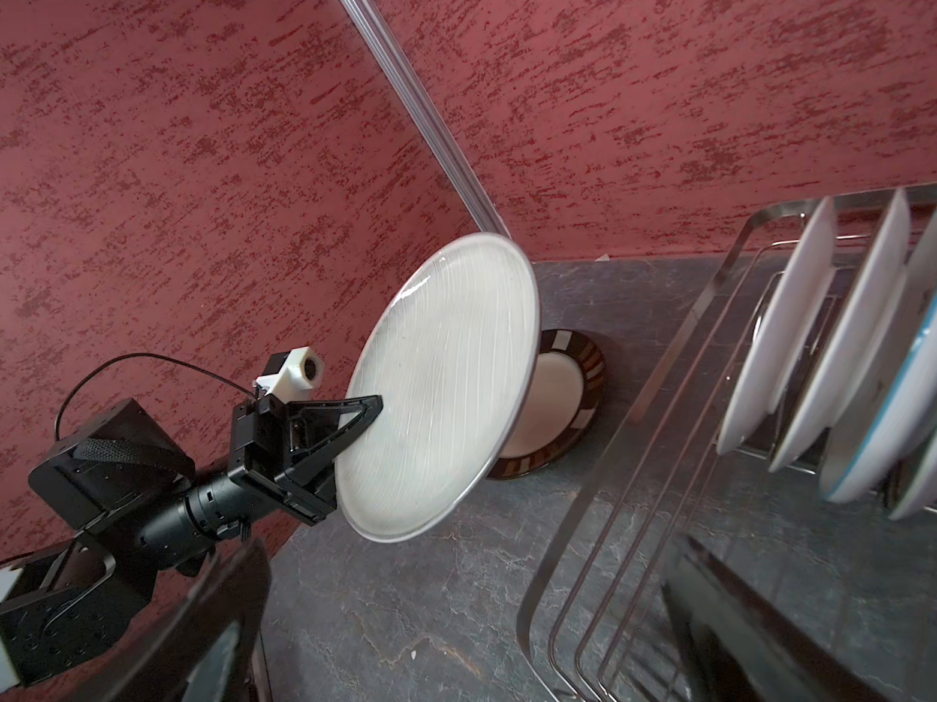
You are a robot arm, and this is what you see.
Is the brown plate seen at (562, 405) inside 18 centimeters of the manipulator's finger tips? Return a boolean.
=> False
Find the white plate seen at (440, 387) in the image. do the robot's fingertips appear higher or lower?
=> Lower
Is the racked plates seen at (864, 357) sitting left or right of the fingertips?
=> Right
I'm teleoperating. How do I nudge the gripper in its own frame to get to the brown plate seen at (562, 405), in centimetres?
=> Right: 11.8 centimeters / down: 19.8 centimeters / forward: 33.6 centimeters
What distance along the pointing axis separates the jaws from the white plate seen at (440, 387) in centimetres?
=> 17.2 centimeters
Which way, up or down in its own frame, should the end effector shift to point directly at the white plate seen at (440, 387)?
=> Down
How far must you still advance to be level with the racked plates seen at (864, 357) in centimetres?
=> 12.7 centimeters
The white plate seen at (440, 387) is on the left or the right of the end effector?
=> Left
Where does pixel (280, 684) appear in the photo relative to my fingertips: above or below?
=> Below
